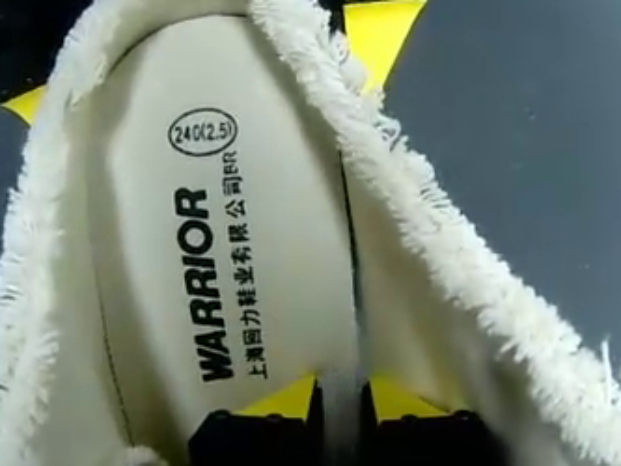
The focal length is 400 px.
The spot at [593, 73] vs the spot at [254, 314]: is the first one farther from the camera?
=> Yep.
Work out how far the spot at [269, 62] is from the camera's viewpoint.
=> 8.3cm.
In this picture, how far from the camera is the spot at [209, 38]?
=> 8.3cm.
